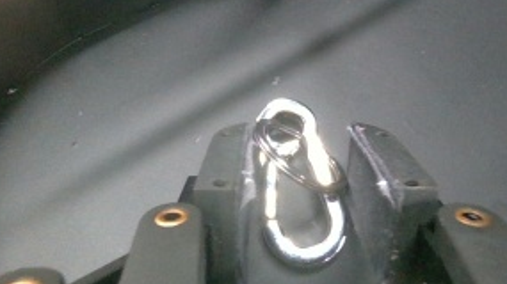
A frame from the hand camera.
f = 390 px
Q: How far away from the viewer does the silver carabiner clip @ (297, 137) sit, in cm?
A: 10cm
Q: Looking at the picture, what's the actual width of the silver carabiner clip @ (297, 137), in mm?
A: 20mm
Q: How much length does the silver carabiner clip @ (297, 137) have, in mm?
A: 45mm
